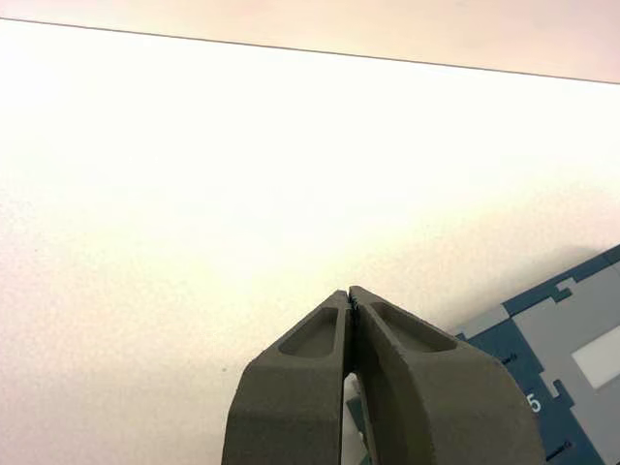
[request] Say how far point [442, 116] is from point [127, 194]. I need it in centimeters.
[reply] 33.6 cm
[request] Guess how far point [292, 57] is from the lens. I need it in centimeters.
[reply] 47.7 cm
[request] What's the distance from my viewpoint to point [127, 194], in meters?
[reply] 0.377 m
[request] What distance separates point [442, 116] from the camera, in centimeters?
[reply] 46.5 cm
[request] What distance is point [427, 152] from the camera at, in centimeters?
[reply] 43.9 cm
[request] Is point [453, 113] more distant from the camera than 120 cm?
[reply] no
